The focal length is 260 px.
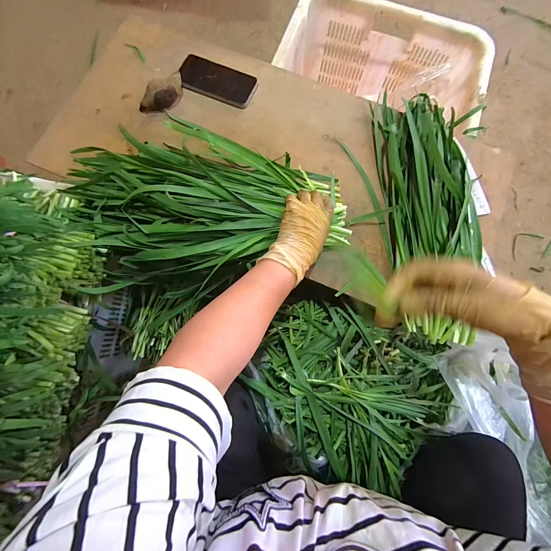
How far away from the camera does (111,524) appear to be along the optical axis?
0.135m

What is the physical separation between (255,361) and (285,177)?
0.352 meters

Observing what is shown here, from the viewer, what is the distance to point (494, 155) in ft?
1.709

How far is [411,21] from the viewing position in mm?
631

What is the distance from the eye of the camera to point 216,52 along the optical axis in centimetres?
56.6

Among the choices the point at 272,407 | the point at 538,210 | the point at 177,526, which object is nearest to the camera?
the point at 177,526

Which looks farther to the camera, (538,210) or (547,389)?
(538,210)

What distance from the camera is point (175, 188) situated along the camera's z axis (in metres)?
0.406

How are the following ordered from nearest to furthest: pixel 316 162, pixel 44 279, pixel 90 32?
1. pixel 44 279
2. pixel 316 162
3. pixel 90 32

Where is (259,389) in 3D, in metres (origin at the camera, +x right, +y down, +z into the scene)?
(-0.027, 0.201, 0.464)

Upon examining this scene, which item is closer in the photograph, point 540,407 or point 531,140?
point 540,407

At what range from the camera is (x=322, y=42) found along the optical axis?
73.6cm

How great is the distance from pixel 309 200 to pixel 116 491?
0.381 meters

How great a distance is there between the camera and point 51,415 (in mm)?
372

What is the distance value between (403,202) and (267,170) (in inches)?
9.95

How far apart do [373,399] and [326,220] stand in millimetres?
311

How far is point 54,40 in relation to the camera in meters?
1.002

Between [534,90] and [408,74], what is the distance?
76.8 cm

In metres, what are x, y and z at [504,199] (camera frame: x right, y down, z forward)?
(0.443, -0.148, 0.511)

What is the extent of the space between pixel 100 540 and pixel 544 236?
122.4 centimetres

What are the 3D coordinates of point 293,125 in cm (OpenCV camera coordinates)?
(3.7, -30.4, 53.6)

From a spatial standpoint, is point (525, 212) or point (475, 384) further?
point (525, 212)

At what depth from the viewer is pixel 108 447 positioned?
164mm
